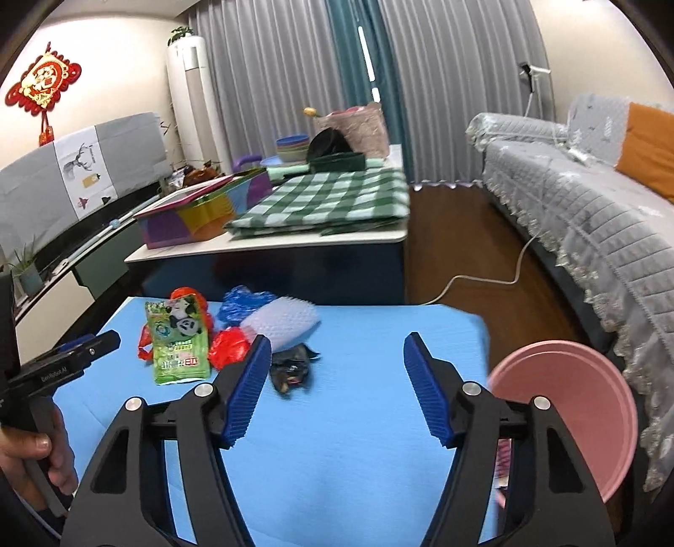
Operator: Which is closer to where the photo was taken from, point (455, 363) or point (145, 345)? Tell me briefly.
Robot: It looks like point (455, 363) is nearer.
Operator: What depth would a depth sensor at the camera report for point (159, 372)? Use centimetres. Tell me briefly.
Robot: The depth is 28.1 cm.
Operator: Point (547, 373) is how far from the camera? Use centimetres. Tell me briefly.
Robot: Roughly 26.2 cm.
